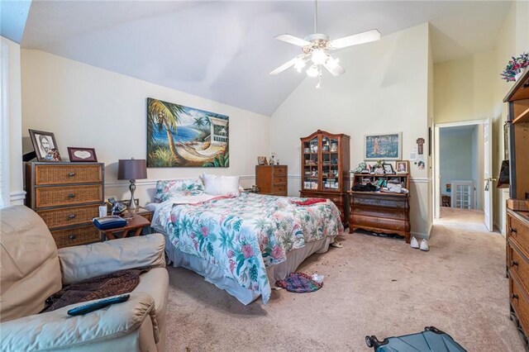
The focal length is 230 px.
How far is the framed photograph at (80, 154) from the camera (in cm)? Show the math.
Opposite edges: (68, 154), (96, 154)
True size: about 31.5 cm
Size in the image = 96 - 68 = 28 px
Depth = focal length * true size / size in the image = 230 * 31.5 / 28 = 258.8 cm
